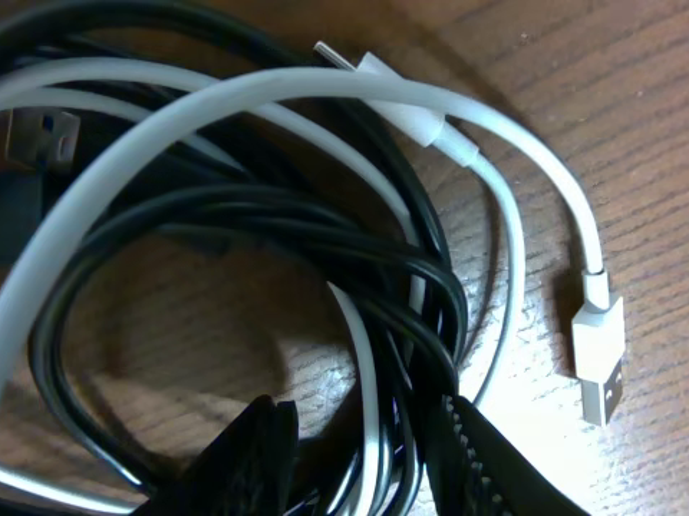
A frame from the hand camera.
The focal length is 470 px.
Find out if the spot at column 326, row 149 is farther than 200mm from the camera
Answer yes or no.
no

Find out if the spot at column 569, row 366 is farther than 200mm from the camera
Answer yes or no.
no

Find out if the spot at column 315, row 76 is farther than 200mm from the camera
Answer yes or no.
no

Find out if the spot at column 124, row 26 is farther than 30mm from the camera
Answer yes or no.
yes

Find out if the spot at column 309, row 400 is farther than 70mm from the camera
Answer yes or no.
yes

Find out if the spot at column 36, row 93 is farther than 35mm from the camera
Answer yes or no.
yes

